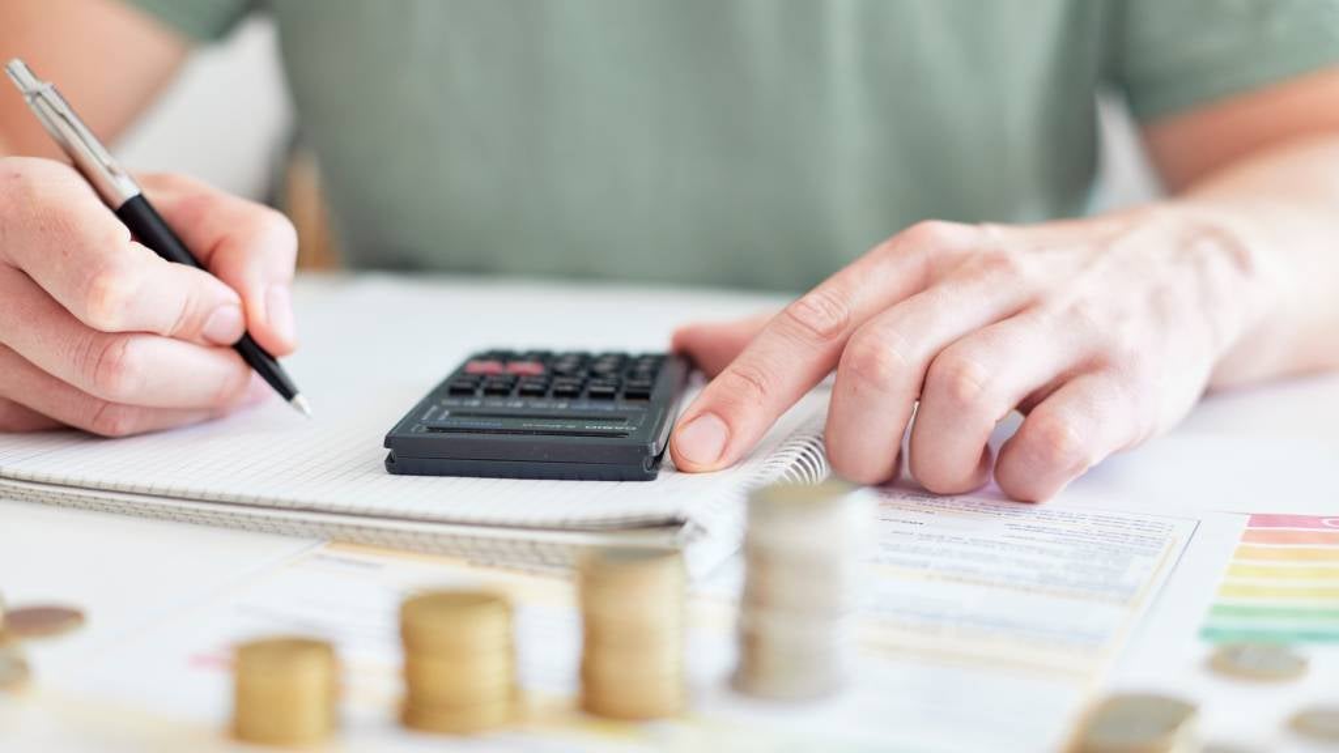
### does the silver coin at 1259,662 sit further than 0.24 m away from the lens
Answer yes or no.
yes

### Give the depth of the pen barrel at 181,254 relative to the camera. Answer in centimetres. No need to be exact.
59 cm.

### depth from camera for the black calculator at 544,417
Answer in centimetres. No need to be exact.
It's 55 cm away.

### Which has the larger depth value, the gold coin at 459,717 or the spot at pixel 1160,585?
The spot at pixel 1160,585 sits farther back.

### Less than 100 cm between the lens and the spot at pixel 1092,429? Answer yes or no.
yes

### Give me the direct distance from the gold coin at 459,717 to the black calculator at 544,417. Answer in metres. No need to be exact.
My estimate is 0.15 m.

